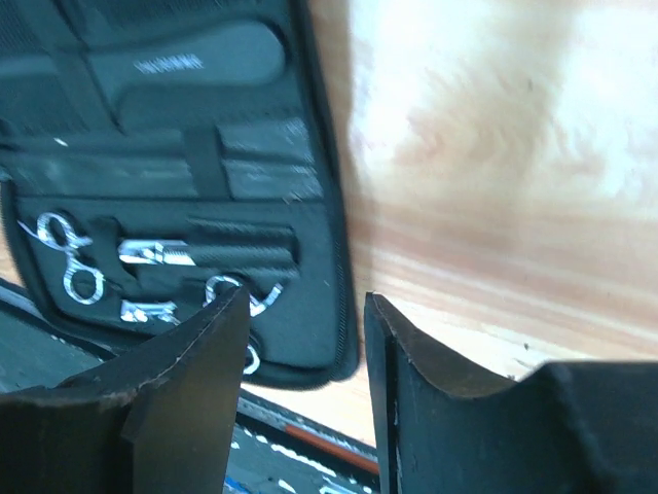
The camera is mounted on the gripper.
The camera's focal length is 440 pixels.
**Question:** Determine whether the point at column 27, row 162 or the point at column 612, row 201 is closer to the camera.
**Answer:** point at column 612, row 201

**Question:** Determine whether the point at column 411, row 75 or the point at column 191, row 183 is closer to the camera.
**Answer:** point at column 411, row 75

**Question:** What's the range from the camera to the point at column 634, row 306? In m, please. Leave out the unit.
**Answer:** 0.151

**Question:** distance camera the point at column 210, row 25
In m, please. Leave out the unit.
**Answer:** 0.150

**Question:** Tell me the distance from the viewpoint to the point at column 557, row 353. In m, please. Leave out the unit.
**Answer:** 0.170

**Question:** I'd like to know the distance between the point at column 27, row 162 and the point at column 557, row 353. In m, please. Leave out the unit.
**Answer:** 0.268

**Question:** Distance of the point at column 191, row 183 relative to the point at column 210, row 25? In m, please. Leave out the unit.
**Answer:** 0.068

